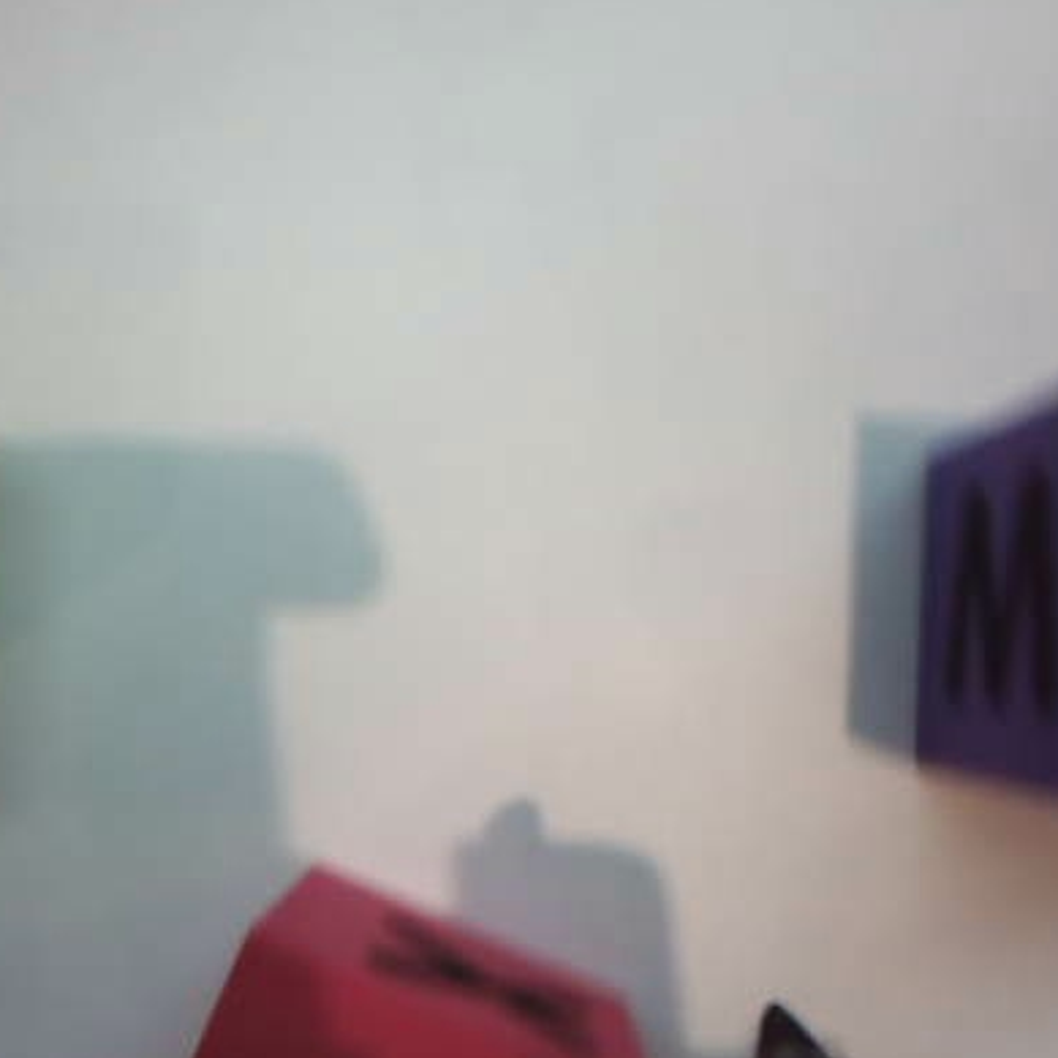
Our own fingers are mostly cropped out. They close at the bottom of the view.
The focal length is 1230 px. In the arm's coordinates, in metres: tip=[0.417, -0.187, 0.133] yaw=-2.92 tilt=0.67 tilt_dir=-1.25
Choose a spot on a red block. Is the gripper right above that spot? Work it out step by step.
Red block: at (395, 1056)
Where the gripper would land: (424, 936)
Gap right in the picture ≈ -0.001 m
Gap up in the picture ≈ -0.010 m
Picture right, in the arm's axes = (cos(yaw), sin(yaw)) = (cos(-2.92), sin(-2.92)) = (-0.976, -0.220)
Picture up, in the arm's axes = (-sin(yaw), cos(yaw)) = (0.220, -0.976)
Move = gap right × picture right + gap up × picture up = -0.001 × (-0.976, -0.220) + (-0.010) × (0.220, -0.976) = (-0.001, 0.010) m
Goal = tip + move = (0.417, -0.187) + (-0.001, 0.010) = (0.416, -0.177) m
Length of the move = √((-0.001)² + 0.010²) = 0.010 m
Lined up (within 0.02 m)? 0.010 < 0.02, so yes
